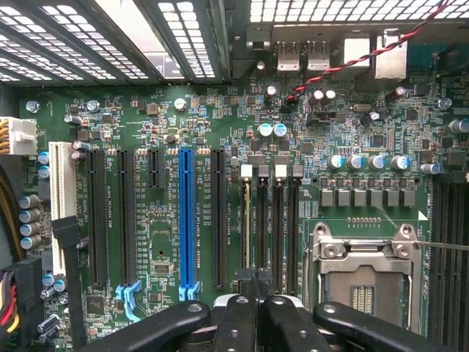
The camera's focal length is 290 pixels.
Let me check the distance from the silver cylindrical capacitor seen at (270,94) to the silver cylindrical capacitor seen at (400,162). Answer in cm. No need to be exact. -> Just about 9cm.
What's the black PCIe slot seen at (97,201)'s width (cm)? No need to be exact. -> Probably around 1cm.
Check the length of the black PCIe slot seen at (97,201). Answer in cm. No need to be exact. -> Looks like 9cm.
